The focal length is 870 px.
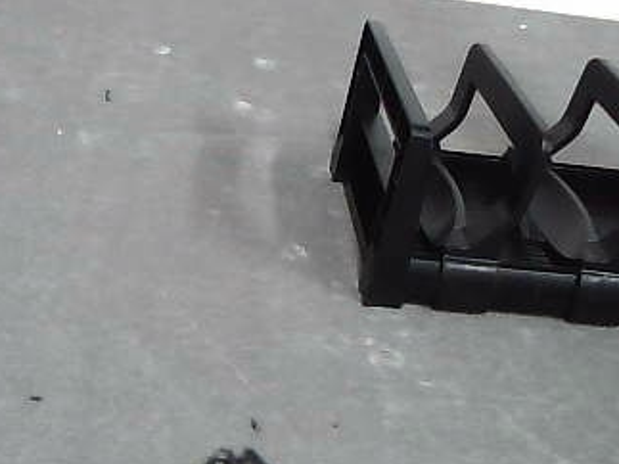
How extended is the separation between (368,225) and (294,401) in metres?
0.10

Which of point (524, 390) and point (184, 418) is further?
point (524, 390)

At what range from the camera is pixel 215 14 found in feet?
2.09

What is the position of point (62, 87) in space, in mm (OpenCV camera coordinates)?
(-140, -82, 492)

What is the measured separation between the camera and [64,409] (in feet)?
0.93

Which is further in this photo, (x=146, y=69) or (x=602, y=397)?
(x=146, y=69)

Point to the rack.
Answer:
(527, 209)

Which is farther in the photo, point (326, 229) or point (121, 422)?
point (326, 229)

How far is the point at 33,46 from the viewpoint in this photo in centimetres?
53.3

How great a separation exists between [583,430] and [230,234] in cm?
16.8

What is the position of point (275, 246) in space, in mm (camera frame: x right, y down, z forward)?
(-15, 6, 390)

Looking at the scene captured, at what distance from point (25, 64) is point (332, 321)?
0.890 feet

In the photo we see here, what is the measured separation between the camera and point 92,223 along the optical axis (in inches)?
14.95

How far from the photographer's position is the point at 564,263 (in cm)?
38.3

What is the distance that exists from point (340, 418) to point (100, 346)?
0.09 m

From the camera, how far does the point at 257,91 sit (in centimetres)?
53.5

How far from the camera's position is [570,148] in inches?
21.15

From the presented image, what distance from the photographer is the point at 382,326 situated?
35.5 centimetres
